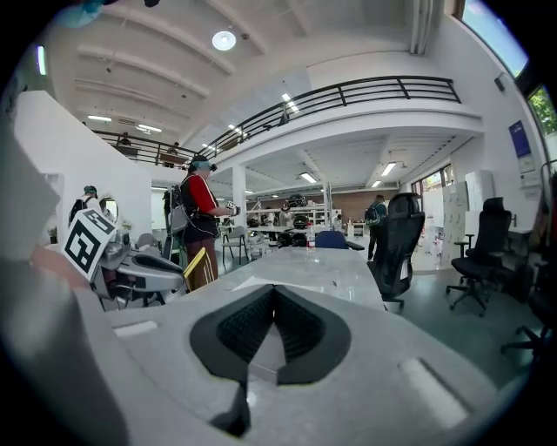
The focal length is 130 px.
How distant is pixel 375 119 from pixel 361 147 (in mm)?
1190

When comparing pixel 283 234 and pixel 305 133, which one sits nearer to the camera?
pixel 305 133

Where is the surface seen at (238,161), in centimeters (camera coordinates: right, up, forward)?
(-95.0, 147.5, 301.7)

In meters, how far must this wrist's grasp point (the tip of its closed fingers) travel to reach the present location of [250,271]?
0.634

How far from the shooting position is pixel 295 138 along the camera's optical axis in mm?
2241

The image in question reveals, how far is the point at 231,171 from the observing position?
3.529 metres

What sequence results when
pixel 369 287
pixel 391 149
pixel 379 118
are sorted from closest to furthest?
1. pixel 369 287
2. pixel 379 118
3. pixel 391 149

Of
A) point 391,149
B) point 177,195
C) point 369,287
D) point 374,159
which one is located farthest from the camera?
point 374,159

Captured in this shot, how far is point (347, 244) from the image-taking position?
3.917 ft

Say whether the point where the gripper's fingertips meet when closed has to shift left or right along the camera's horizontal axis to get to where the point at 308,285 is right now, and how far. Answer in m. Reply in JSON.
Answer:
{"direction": "right", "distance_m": 0.136}

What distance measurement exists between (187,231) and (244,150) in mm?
2545

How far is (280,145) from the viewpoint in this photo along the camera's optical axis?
240.8cm

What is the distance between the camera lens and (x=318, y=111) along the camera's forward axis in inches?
84.09

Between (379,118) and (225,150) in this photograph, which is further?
(225,150)

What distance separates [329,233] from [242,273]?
111.4 cm

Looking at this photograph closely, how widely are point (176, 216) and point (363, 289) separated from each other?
133.8cm

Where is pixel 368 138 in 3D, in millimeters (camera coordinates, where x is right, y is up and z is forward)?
(1929, 1761, 2177)

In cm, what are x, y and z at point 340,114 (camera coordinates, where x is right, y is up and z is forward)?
(105.3, 177.5, 170.5)

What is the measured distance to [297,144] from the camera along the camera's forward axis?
7.353ft

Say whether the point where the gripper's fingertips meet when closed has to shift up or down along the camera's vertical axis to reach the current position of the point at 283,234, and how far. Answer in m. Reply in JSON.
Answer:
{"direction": "down", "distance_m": 0.236}

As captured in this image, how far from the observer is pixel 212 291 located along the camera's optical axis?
18.42 inches

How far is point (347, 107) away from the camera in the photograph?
1632mm

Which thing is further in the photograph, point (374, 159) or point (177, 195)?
point (374, 159)

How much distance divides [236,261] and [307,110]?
3.716 m

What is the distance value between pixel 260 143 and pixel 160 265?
2991 mm

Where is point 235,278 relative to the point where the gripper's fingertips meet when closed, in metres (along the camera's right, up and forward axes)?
(-0.198, -0.226, 0.490)

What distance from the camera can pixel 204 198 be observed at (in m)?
1.047
